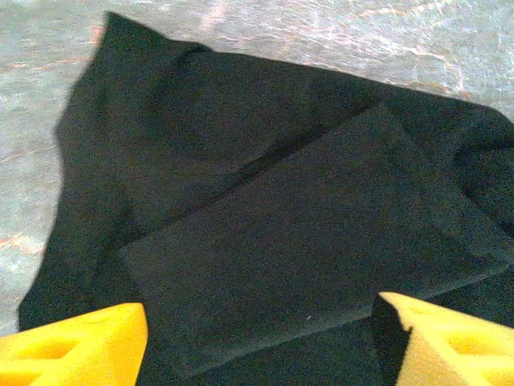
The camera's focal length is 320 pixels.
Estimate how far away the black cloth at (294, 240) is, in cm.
19.4
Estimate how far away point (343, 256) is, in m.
0.18
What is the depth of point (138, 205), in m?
0.21
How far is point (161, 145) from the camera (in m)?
0.20
